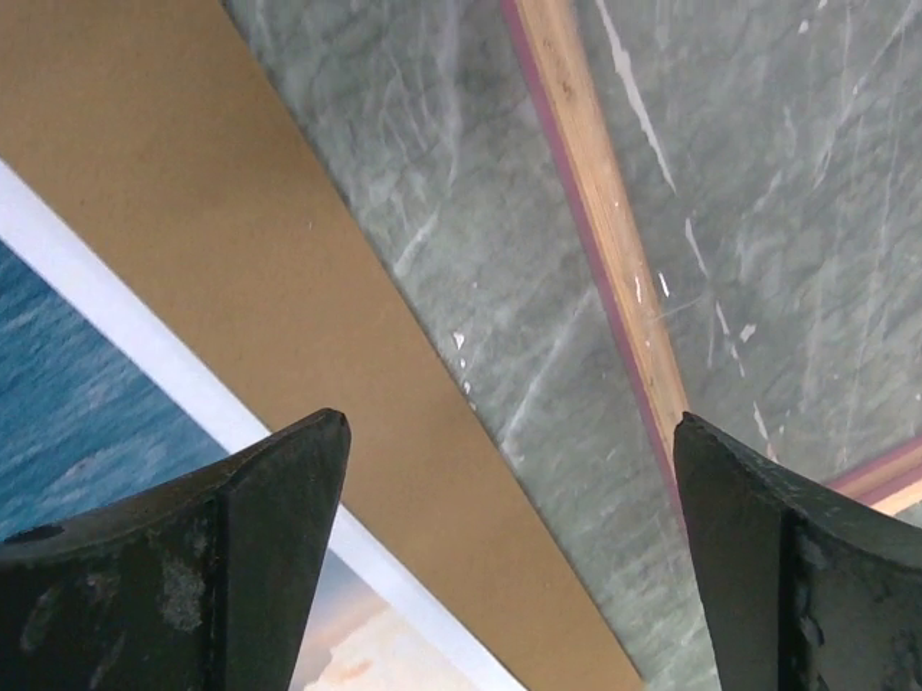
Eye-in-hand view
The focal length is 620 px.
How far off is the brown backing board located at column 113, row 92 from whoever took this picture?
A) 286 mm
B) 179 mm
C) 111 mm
B
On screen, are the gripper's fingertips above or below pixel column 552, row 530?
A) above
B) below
A
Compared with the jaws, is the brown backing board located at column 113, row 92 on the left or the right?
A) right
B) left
B
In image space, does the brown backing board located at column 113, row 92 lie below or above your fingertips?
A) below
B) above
B
